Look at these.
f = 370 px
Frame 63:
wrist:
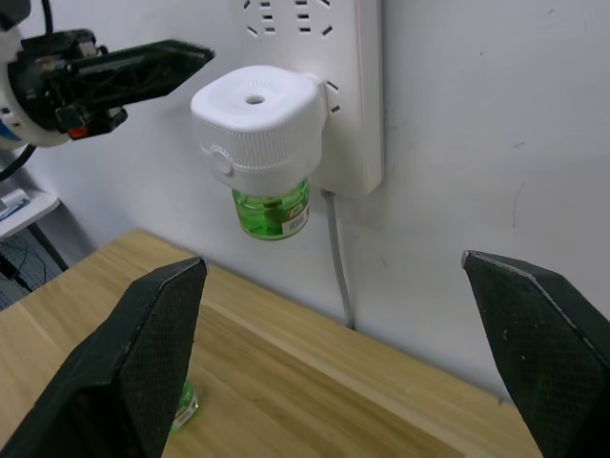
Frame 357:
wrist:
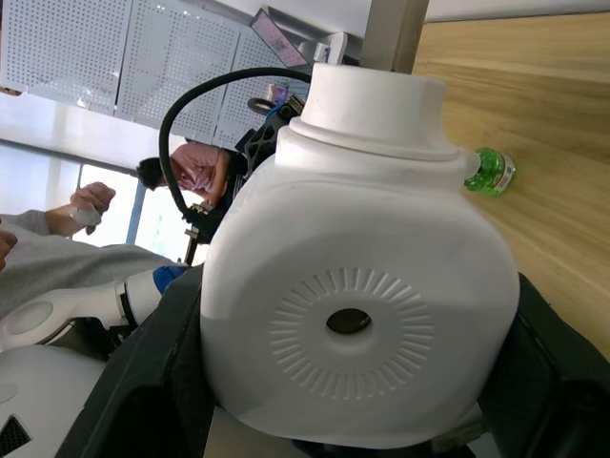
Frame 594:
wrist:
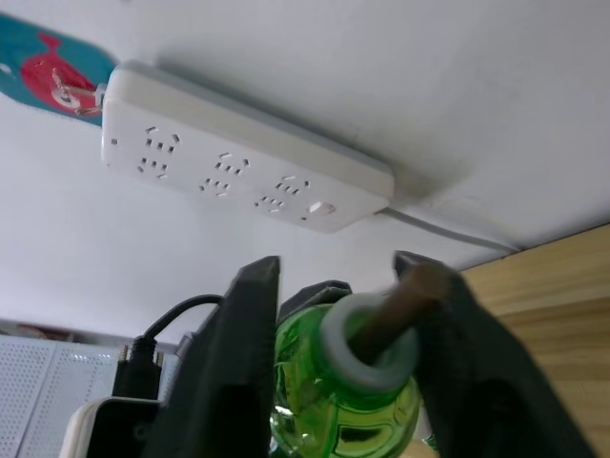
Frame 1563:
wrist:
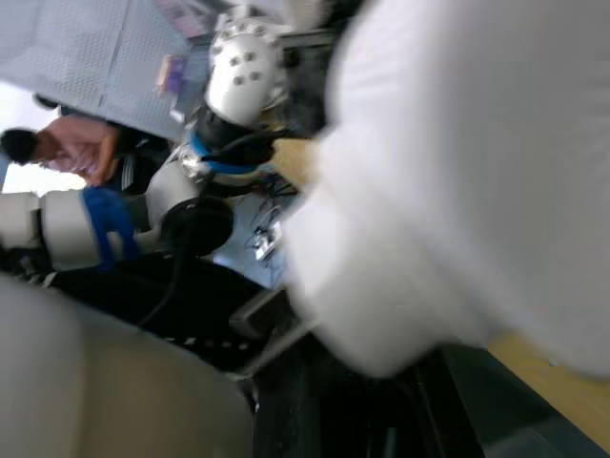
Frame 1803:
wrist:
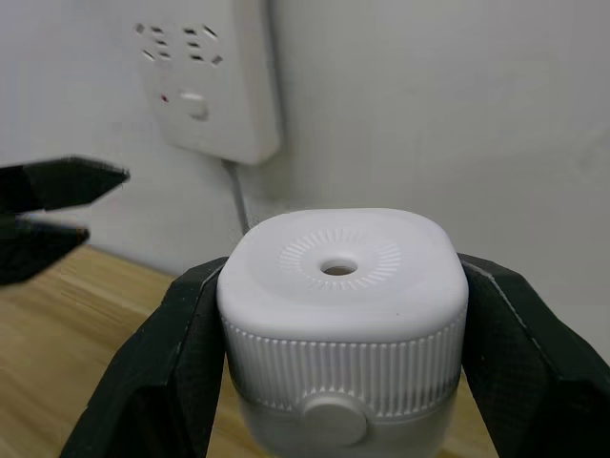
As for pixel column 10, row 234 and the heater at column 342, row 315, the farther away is pixel column 10, row 234.
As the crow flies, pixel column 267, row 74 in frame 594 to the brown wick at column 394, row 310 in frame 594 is eighteen centimetres.
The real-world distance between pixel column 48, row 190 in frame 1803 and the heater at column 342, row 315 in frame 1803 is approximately eighteen centimetres.
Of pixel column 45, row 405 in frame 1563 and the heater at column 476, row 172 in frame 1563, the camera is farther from pixel column 45, row 405 in frame 1563.
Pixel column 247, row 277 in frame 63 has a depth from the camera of forty-eight centimetres.
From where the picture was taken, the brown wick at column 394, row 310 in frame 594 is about seven centimetres away.
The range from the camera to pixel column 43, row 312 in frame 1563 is twenty-four centimetres.
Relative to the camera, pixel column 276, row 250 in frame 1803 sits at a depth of nine centimetres.
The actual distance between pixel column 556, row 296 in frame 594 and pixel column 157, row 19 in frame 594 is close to thirty-five centimetres.
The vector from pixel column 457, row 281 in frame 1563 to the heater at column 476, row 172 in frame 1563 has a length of two centimetres.
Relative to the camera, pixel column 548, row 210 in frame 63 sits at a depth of twenty centimetres.
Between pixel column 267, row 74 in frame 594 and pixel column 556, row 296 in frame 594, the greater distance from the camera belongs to pixel column 556, row 296 in frame 594.
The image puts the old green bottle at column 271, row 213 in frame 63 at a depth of twenty centimetres.
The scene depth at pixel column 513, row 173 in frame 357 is thirty-six centimetres.
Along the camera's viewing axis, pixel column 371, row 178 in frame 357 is six centimetres out.
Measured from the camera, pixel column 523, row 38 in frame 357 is thirty-nine centimetres away.
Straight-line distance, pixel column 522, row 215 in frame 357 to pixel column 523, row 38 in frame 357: nineteen centimetres.
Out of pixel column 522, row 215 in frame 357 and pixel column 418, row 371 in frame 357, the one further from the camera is pixel column 522, row 215 in frame 357.
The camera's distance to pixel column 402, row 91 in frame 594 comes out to twenty-one centimetres.
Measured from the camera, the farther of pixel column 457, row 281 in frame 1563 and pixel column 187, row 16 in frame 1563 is pixel column 187, row 16 in frame 1563.
